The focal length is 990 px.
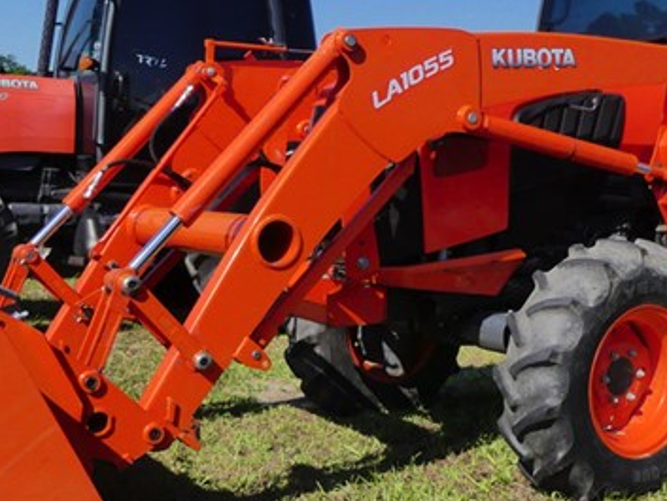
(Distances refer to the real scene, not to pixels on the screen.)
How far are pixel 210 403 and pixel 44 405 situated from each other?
2276 mm

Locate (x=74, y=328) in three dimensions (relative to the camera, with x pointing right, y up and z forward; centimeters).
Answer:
(-92, -27, 365)

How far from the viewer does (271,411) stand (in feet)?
15.9

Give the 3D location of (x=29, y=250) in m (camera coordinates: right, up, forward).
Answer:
(-1.22, 0.01, 4.11)

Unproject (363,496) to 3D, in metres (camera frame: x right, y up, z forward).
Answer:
(0.11, -0.87, 3.56)

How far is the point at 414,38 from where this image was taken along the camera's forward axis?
3.34 m

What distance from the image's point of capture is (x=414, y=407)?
16.0 feet

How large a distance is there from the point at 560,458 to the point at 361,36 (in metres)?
1.55

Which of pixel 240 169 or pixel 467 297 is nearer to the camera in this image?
pixel 240 169

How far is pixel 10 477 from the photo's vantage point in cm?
267

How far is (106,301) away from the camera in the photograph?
10.4 feet

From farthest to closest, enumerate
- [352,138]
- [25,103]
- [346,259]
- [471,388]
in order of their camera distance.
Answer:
[25,103], [471,388], [346,259], [352,138]

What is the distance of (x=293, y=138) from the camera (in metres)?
4.00

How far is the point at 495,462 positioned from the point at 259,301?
4.47ft

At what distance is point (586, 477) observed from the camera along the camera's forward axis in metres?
3.38

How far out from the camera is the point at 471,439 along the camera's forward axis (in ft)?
14.1

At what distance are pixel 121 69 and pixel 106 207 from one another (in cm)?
99

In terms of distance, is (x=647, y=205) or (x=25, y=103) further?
(x=25, y=103)

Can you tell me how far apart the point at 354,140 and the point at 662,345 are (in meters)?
1.45

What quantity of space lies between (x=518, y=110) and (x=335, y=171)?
0.91 metres

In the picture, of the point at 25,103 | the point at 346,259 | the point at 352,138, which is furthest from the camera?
the point at 25,103

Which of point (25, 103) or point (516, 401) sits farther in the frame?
point (25, 103)

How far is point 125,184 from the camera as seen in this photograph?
719 cm
